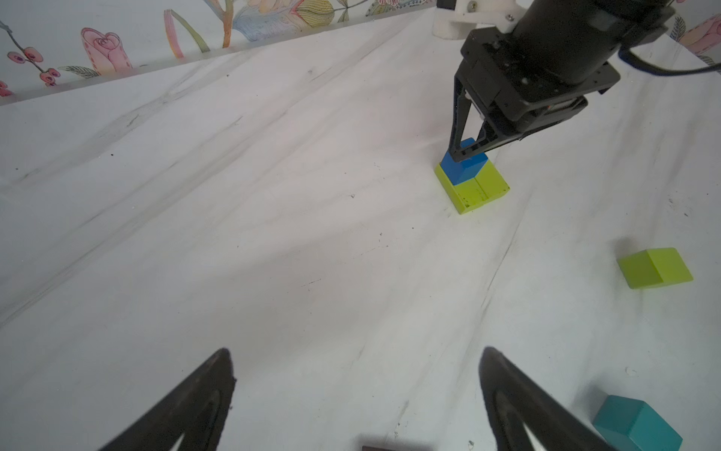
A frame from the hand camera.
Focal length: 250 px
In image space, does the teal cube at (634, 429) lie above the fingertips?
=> No
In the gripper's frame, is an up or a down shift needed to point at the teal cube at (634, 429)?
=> Down
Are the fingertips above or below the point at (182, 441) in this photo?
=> Above
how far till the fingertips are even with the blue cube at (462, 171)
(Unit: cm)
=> Roughly 19.2 cm
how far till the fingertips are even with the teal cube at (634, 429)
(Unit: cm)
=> Roughly 3.6 cm
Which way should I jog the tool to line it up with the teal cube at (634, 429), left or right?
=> Right
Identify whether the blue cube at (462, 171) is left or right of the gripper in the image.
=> Right
